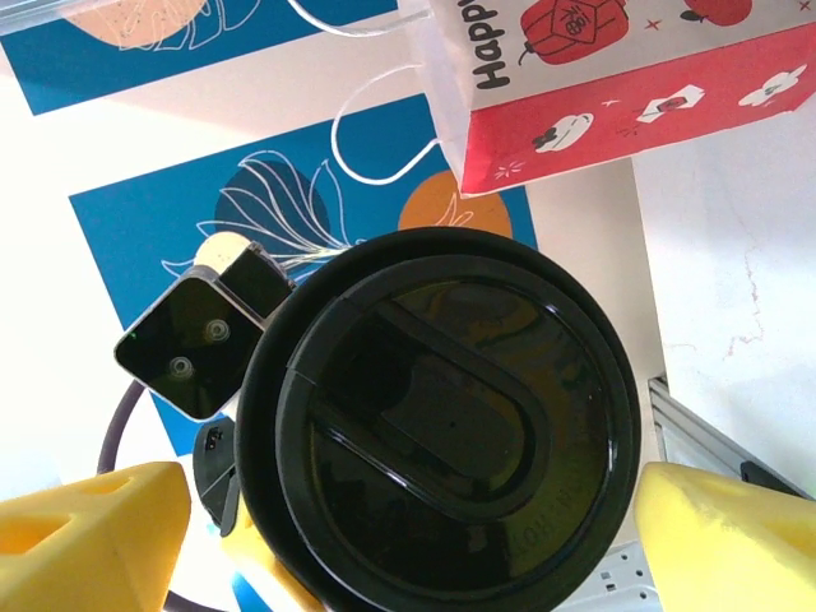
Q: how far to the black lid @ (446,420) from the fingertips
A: 1.5 cm
